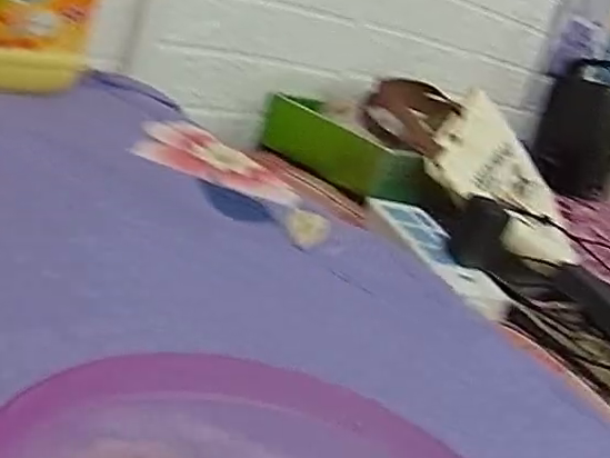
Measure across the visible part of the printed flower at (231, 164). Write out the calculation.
Real size ≈ 13.6 cm
Edge pixels: (145, 132), (291, 187)
Apparent size = √((291 − 145)² + (187 − 132)²) = 156 px
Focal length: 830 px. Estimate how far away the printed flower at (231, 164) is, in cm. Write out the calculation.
Depth = focal length × real size / apparent size = 830 × 13.6 / 156 = 72.4 cm
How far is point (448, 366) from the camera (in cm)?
47.5
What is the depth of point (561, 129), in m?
1.411
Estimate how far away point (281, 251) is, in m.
0.547
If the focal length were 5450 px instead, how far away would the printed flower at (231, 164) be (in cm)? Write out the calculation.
Depth = focal length × real size / apparent size = 5450 × 13.6 / 156 = 475.1 cm
